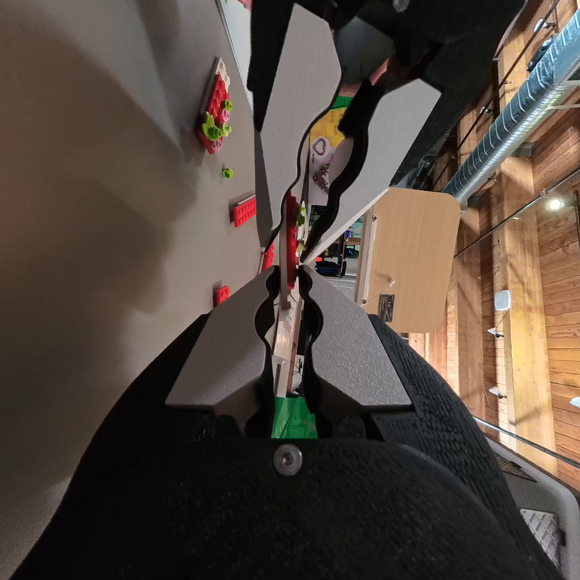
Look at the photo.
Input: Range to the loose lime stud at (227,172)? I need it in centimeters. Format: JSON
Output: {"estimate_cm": 18.7}
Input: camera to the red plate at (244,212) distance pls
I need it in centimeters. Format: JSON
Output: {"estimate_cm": 21.9}
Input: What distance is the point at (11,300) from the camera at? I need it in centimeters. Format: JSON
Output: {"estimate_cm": 7.2}
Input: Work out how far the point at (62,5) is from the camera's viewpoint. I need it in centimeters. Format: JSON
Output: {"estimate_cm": 7.7}
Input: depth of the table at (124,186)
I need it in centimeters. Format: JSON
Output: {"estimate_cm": 10.5}
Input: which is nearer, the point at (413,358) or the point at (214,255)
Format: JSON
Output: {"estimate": "point at (413,358)"}
